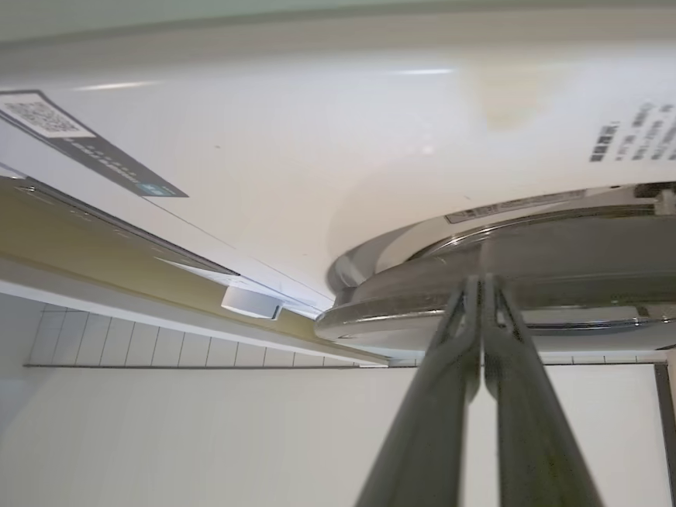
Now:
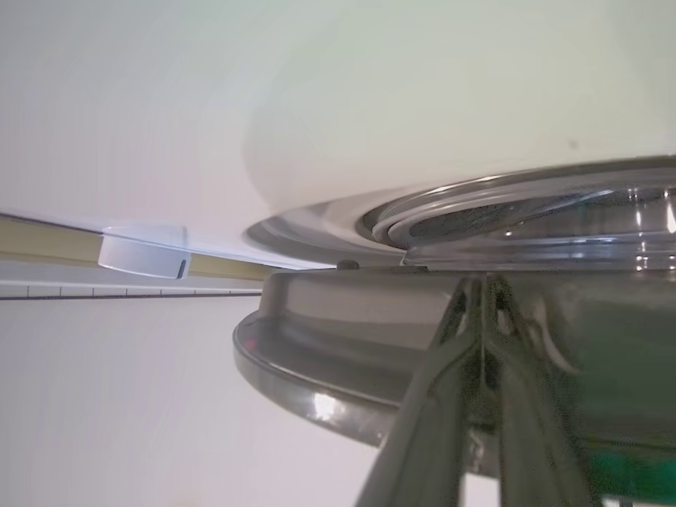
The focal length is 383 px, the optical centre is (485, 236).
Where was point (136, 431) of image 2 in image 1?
out of view
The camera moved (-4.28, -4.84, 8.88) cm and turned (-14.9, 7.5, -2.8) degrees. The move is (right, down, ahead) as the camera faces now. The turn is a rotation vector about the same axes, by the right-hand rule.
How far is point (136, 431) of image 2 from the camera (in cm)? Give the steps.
Same point in image 1: out of view, so can't triangulate
Depth ≈ 95.4 cm
